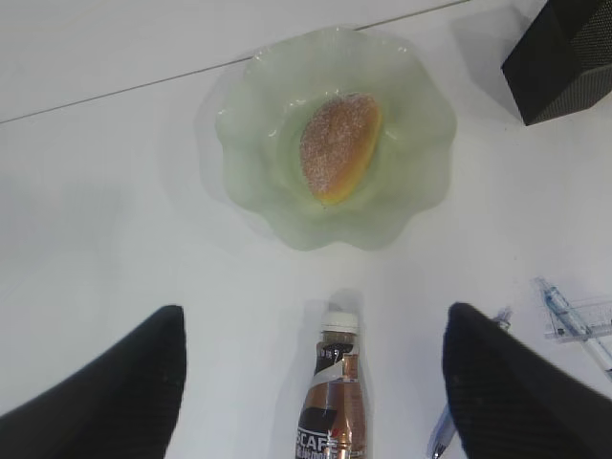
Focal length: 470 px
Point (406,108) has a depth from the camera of 0.46 metres.
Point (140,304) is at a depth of 0.45 metres.
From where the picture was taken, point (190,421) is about 0.43 metres away.
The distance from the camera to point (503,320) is 0.44 metres.
